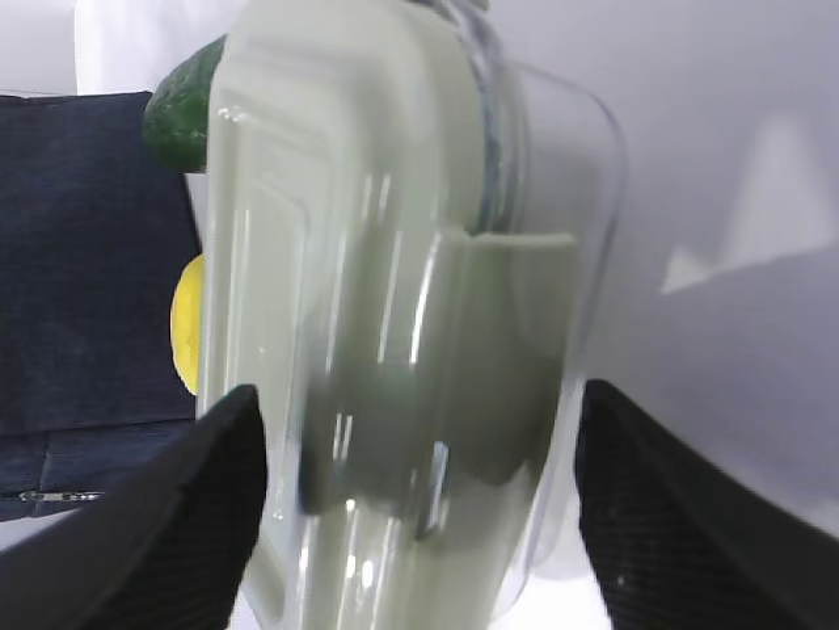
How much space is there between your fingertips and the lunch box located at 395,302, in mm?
about 36 millimetres
